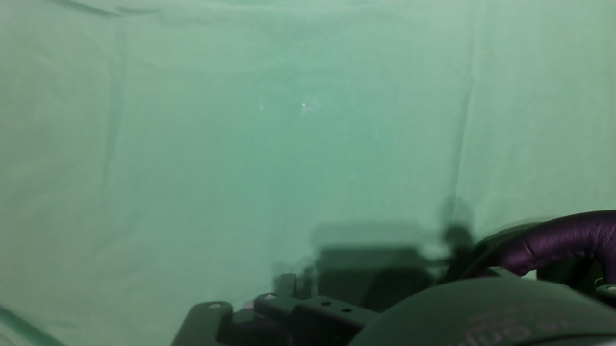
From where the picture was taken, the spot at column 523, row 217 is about 0.426 m away.
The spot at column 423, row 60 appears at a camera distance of 0.423 m.
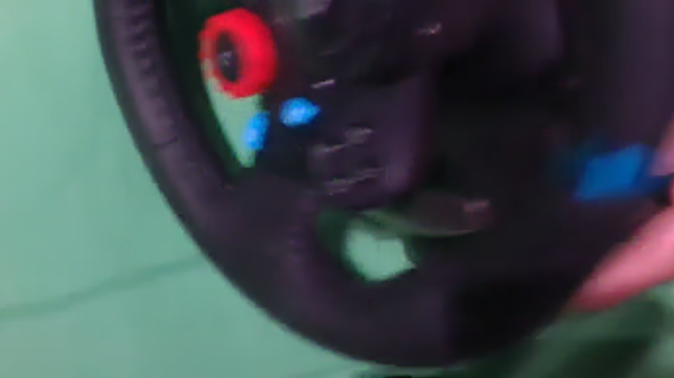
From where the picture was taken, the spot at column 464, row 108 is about 0.353 m away.
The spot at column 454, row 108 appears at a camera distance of 0.354 m.
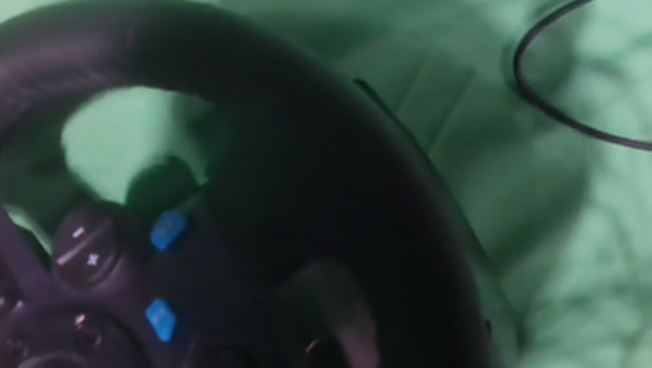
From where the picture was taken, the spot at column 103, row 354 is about 0.257 m away.
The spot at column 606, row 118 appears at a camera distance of 0.399 m.
